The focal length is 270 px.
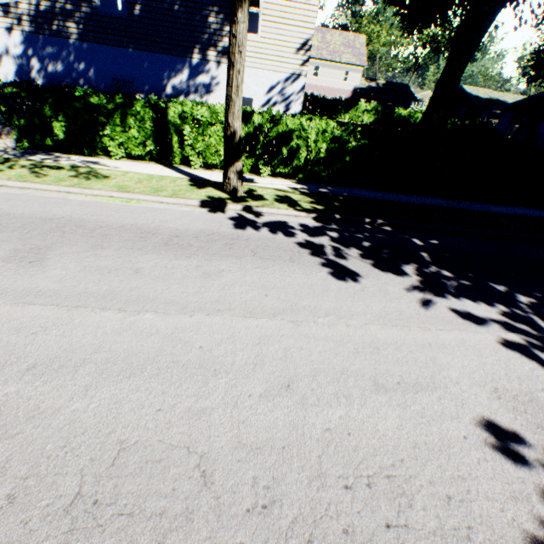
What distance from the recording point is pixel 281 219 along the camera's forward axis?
786cm

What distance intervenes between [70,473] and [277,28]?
14.1 m

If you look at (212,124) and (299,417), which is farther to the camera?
(212,124)

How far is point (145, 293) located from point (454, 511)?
4819mm

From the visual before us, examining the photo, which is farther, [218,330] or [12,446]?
[218,330]

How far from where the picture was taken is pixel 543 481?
3.01m

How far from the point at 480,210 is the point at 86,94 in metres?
14.8

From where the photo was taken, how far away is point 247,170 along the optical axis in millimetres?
11492

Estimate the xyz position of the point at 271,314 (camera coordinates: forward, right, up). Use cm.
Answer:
(460, -1, -71)

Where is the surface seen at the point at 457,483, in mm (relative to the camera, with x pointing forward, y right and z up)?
(2885, 1970, -2240)

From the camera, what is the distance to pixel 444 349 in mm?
4434

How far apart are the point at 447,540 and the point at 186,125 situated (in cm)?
1139

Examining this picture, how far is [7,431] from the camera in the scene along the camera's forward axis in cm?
274

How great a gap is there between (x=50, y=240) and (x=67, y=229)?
55 centimetres

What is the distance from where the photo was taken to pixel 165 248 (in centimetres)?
582

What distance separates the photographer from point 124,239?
19.4ft

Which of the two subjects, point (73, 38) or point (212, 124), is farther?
point (73, 38)

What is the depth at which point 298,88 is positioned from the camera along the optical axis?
11766mm

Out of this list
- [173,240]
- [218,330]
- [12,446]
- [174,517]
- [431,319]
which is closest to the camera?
[174,517]

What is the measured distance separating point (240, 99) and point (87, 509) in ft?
27.2

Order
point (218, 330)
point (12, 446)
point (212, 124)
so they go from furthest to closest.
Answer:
point (212, 124)
point (218, 330)
point (12, 446)

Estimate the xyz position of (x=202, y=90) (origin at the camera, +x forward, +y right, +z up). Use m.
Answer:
(11.66, -2.97, 7.78)

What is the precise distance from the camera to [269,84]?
11633mm
